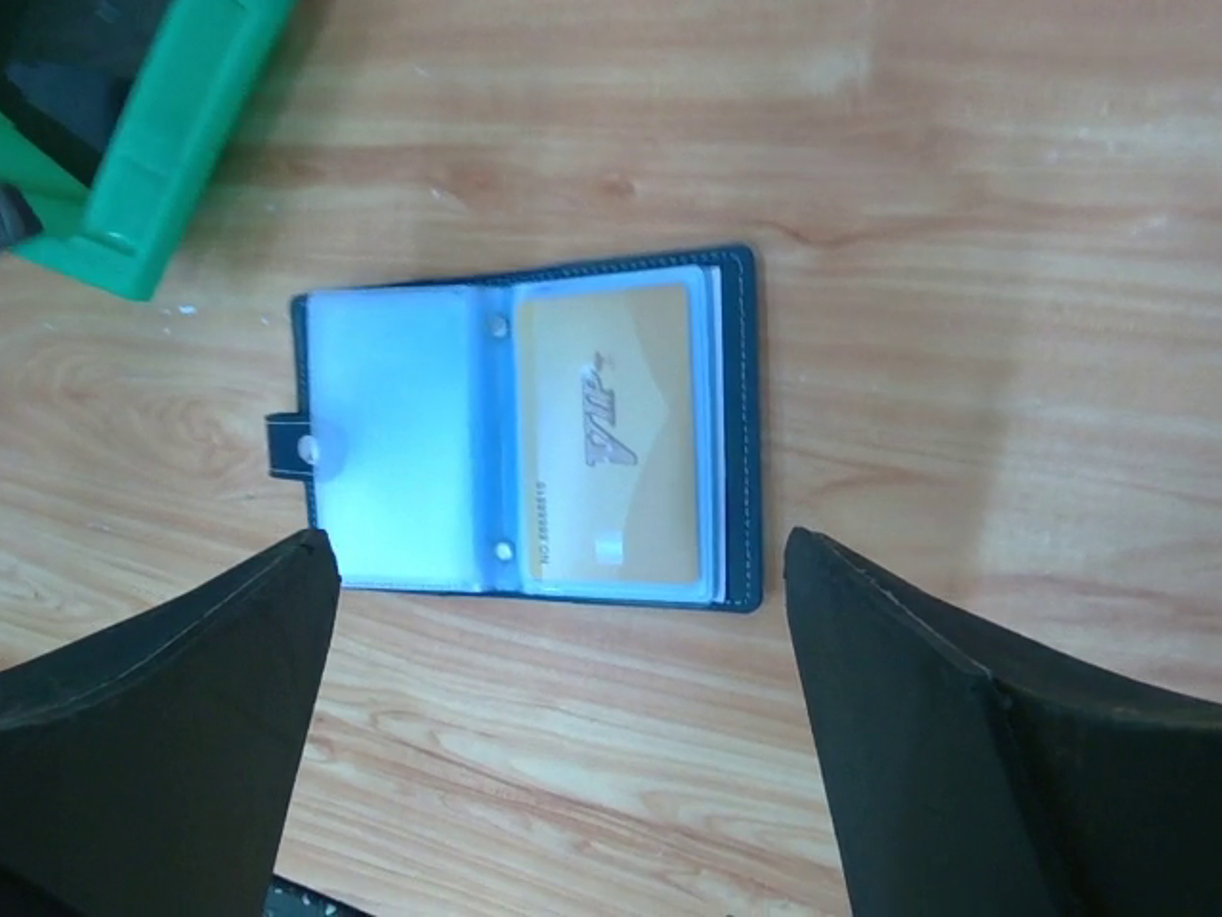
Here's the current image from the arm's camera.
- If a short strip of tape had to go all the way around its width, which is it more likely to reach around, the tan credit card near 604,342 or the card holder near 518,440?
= the tan credit card
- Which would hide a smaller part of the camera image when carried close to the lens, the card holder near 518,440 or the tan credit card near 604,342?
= the tan credit card
